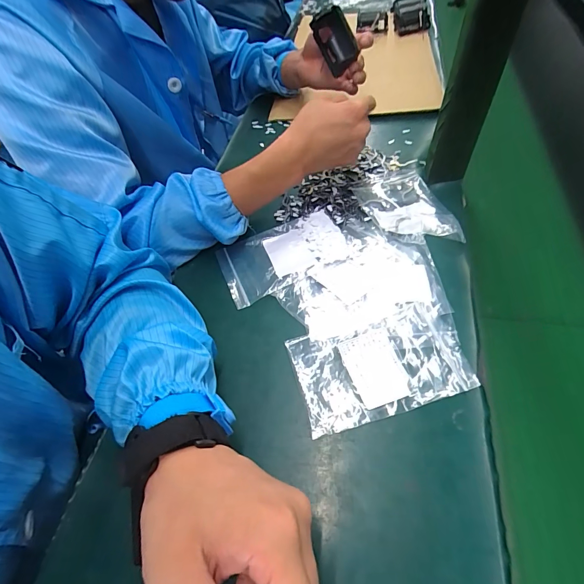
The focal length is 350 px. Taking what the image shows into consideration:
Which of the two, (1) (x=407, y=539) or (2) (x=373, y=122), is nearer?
(1) (x=407, y=539)

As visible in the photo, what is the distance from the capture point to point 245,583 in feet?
0.67

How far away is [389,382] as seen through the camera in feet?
1.06

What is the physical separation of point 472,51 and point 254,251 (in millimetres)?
302

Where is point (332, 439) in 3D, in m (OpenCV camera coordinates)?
(0.035, 0.127, 0.301)

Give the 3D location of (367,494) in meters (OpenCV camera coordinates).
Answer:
(0.059, 0.158, 0.275)

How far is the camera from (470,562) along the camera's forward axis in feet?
0.80

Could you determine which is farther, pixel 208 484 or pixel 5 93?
pixel 5 93

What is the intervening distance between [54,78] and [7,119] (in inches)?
2.53

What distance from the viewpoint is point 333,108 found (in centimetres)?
38.7

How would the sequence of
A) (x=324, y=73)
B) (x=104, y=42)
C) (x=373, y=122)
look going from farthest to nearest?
(x=373, y=122) > (x=324, y=73) > (x=104, y=42)

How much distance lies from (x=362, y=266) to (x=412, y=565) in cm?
27.0

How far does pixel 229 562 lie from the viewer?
0.17 m

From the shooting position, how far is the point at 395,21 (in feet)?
2.40

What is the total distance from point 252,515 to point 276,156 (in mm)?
348

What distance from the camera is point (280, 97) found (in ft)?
2.11

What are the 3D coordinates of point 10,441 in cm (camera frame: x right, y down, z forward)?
(-20.4, 10.8, 25.4)

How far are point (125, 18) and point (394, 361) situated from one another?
20.48 inches

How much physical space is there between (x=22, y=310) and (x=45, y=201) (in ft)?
0.28

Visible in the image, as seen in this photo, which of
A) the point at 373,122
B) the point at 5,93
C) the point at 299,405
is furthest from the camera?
the point at 373,122

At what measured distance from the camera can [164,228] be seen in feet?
1.33

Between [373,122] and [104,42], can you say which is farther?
[373,122]

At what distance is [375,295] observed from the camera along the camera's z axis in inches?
14.67
